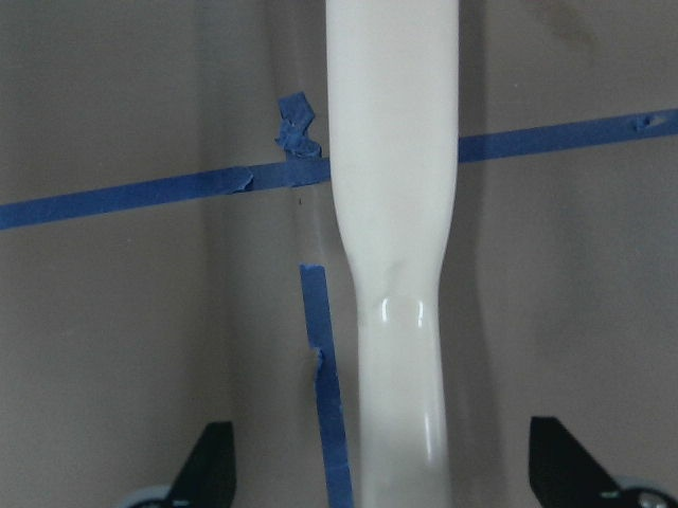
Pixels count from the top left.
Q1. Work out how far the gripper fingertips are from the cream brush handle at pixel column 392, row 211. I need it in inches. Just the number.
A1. 2.8

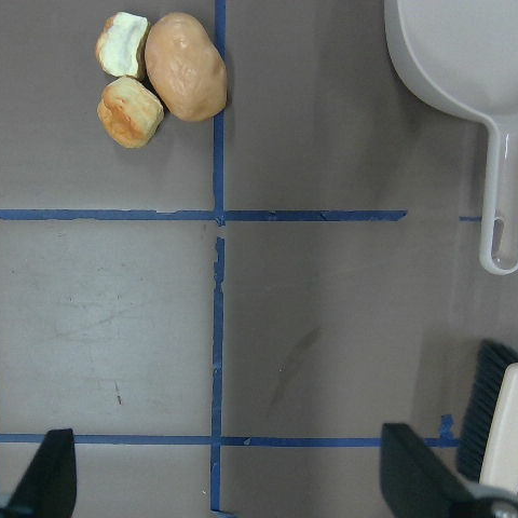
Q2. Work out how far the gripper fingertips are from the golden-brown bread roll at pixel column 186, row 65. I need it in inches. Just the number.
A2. 13.4

